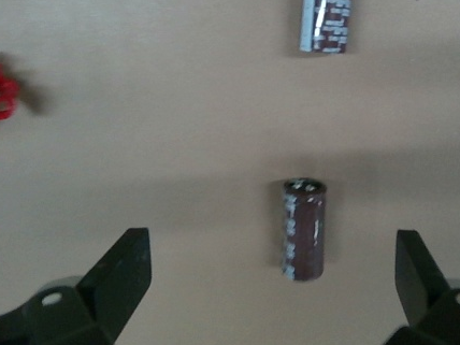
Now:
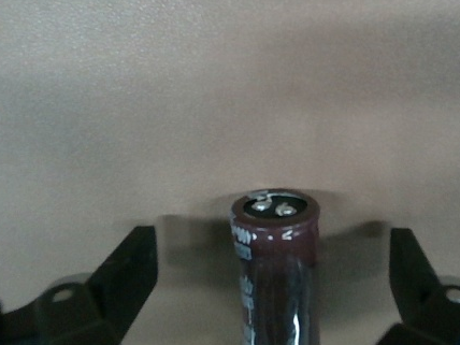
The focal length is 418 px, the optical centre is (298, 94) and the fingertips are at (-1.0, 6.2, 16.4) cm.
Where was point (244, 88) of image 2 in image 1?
[289, 126]
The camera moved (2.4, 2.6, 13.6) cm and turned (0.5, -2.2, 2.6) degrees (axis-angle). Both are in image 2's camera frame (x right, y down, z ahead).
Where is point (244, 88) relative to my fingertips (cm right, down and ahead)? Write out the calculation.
In image 1: (289, 126)
Lens distortion: small
Without the rotation = (289, 126) rotated by (-0.5, 2.2, -2.6) degrees = (307, 130)
Disparity in x = 307 - 244 = 63 px
Pixels from centre = 307 - 298 = 9 px
Depth = (focal length × move right - pixels from centre × move ahead) / disparity = (418 × 2.4 - 9 × 13.6) / 63 = (1003.2 - 122.4) / 63 = 880.8 / 63 = 14.0 cm
Right of the camera = (x - centre x) × depth / focal length = (244 - 298) × 14.0 / 418 = -1.8 cm
Down from the camera = (y - centre y) × depth / focal length = (88 - 94) × 14.0 / 418 = -0.2 cm
Offset = (right, down, depth) - fingertips = (-1.8, -0.2, 14.0) - (-1.0, 6.2, 16.4) = (-0.8, -6.4, -2.4) cm
Between the fingers? no
